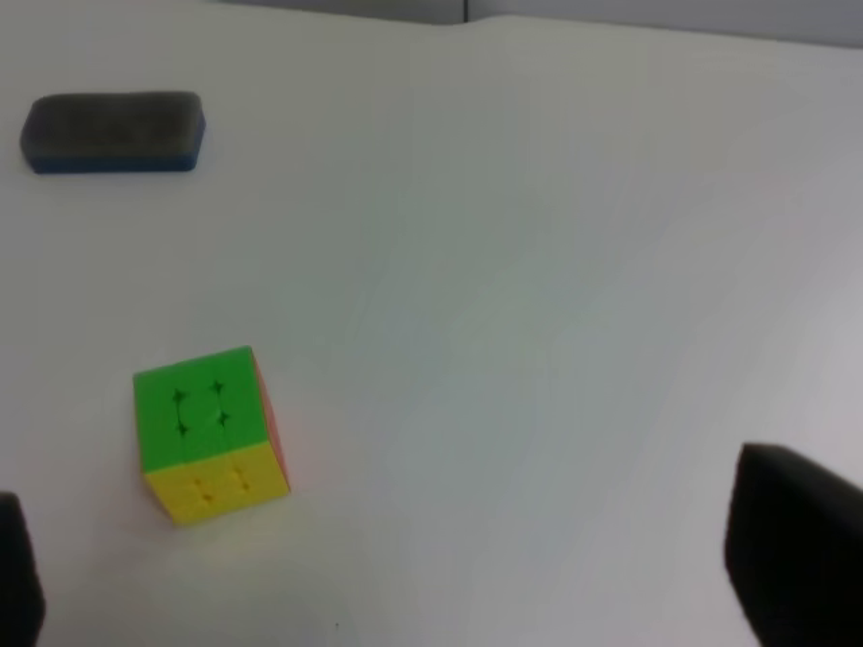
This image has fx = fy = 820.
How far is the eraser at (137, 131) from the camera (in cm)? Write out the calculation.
Physical size ≈ 11.6 cm
Opposite edges: (21, 134), (202, 130)
Apparent size = sqrt((202 - 21)^2 + (134 - 130)^2) = 181 px
Distance = focal length * physical size / apparent size = 820 * 11.6 / 181 = 52.6 cm
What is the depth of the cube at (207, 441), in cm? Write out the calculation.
Physical size ≈ 7.2 cm
Opposite edges: (187, 360), (225, 512)
Apparent size = sqrt((225 - 187)^2 + (512 - 360)^2) = 157 px
Distance = focal length * physical size / apparent size = 820 * 7.2 / 157 = 37.6 cm
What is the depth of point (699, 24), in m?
0.623
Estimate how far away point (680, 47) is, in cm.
60.8
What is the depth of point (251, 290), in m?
0.475
